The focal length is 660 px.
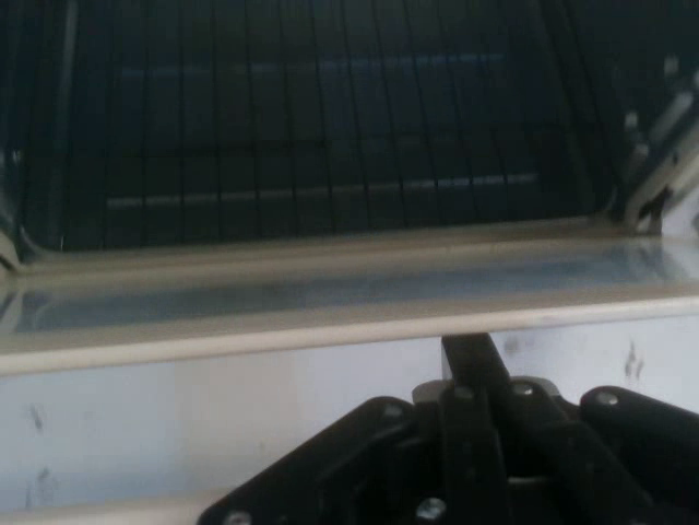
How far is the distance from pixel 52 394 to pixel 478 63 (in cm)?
37.1

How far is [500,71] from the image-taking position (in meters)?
0.496

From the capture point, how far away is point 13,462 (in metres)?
0.383

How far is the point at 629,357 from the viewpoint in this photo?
427 mm

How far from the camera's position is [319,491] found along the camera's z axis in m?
0.108

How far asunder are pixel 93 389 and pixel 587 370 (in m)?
0.306

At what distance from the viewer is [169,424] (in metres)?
0.395

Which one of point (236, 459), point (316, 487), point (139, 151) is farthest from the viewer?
point (139, 151)

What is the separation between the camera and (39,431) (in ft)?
1.280

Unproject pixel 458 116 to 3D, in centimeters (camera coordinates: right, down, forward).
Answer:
(7.8, -10.5, 48.1)

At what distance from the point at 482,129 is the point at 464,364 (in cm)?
35.2

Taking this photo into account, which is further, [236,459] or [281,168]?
[281,168]

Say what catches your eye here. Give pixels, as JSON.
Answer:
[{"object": "oven door", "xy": [327, 295]}]

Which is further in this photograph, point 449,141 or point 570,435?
point 449,141

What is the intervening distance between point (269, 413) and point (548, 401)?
0.289 metres

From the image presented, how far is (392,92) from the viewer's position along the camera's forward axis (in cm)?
48.8

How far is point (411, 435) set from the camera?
130mm

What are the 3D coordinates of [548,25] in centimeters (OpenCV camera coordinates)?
(15.0, -17.8, 50.3)
